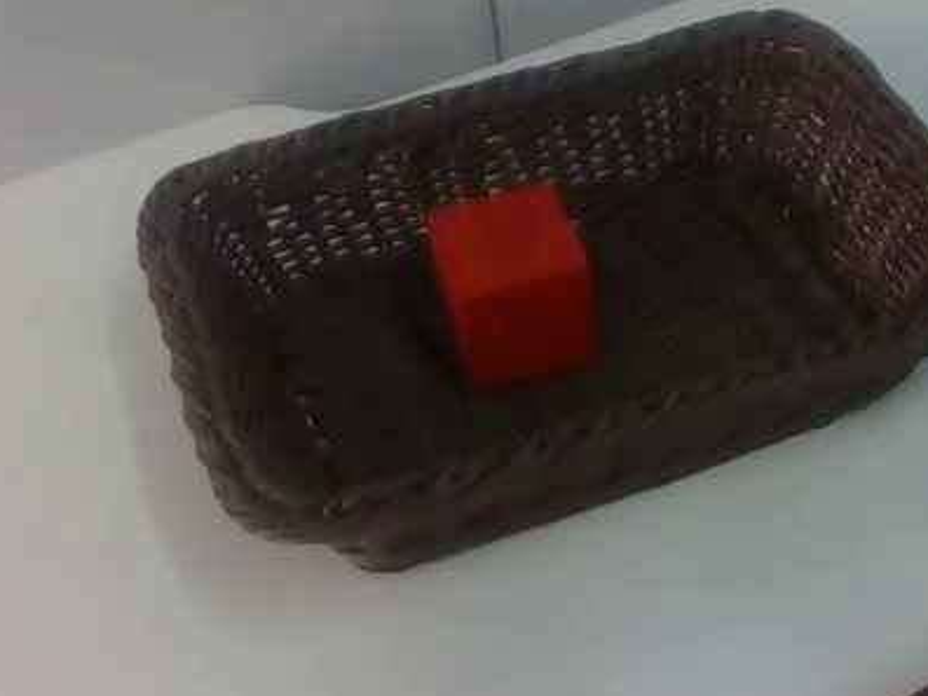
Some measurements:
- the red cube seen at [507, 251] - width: 52 mm
